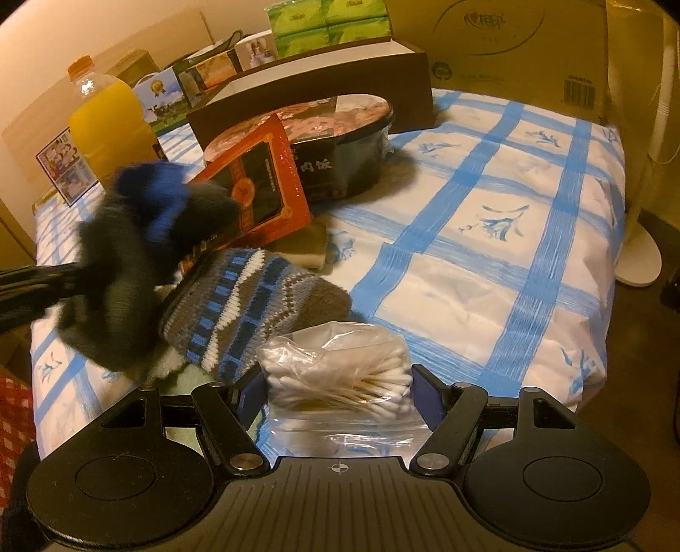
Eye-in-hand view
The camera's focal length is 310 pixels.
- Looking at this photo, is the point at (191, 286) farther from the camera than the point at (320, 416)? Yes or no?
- yes
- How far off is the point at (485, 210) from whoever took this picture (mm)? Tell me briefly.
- 273 mm or so.
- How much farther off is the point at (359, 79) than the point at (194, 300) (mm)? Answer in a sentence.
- The point at (359, 79) is 130 mm farther back.
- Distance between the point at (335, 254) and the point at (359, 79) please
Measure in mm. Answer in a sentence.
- It comes to 251 mm.
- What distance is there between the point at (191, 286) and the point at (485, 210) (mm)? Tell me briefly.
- approx 264 mm
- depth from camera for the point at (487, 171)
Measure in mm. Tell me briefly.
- Roughly 309 mm.
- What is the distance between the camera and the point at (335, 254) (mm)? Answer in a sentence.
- Its depth is about 280 mm.
